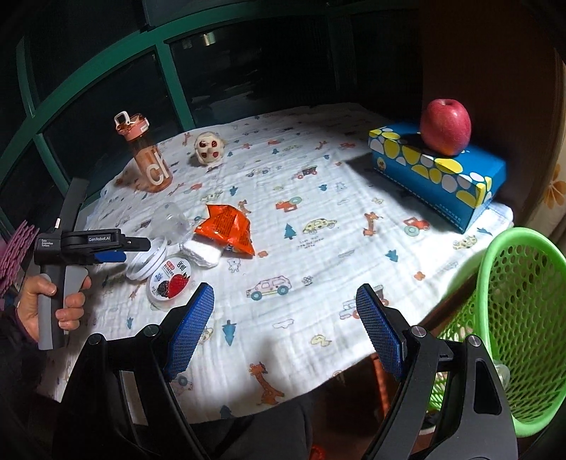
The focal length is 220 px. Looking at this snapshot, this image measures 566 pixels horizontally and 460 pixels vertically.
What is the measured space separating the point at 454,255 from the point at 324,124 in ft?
1.764

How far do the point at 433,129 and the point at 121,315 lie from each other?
532 millimetres

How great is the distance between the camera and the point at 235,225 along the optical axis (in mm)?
306

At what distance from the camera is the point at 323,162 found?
1.440 feet

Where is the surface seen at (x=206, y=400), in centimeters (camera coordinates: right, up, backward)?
(-8.1, -17.6, -16.2)

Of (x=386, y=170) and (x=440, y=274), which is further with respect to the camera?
(x=386, y=170)

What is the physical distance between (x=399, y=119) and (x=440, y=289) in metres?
0.603

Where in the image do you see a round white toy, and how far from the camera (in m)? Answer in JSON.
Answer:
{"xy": [209, 149], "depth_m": 0.497}

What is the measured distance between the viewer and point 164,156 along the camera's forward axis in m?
0.641

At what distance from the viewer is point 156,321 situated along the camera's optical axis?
0.794 ft

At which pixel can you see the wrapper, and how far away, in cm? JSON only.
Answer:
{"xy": [226, 228], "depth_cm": 29.3}

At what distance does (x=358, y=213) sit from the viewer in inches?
12.50

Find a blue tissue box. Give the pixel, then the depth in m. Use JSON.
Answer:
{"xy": [439, 173], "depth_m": 0.236}

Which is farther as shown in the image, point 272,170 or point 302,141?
point 302,141

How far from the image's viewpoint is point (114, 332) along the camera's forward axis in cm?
23.0

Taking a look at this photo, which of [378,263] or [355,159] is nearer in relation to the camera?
[378,263]

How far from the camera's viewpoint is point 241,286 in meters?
0.265

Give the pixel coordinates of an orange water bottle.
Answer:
(149, 159)

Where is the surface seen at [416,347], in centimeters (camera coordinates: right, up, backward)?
(5.0, -4.5, -6.3)

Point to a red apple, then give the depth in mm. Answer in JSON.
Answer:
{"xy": [446, 127], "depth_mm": 205}

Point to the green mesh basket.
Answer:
[524, 318]

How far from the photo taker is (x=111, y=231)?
190 mm

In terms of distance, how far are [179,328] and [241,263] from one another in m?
0.217
